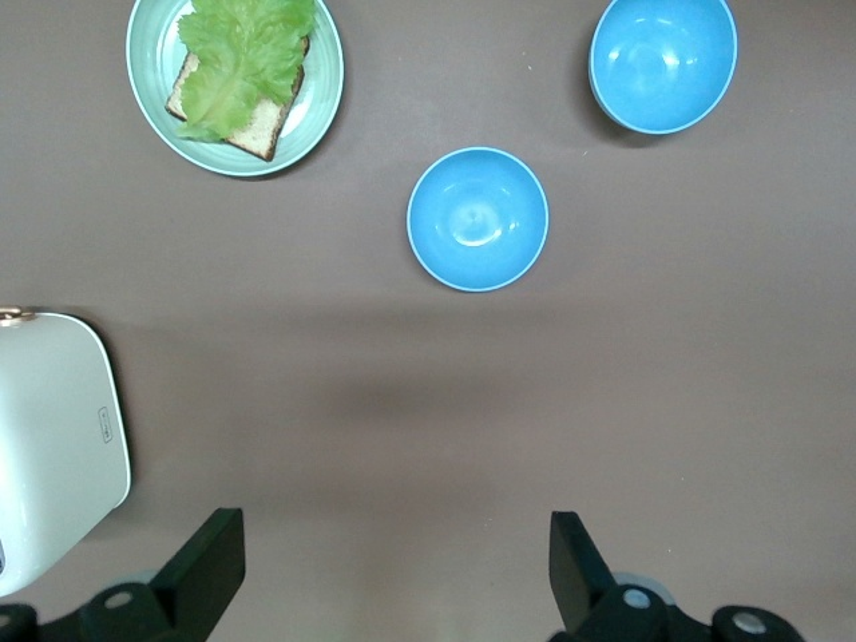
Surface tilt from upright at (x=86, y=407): 2 deg
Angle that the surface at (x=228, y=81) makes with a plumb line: 78 deg
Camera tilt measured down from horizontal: 78 deg
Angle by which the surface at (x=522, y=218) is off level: 50 deg
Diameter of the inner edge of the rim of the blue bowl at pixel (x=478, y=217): 120 millimetres
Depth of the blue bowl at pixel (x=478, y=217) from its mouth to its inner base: 39 millimetres
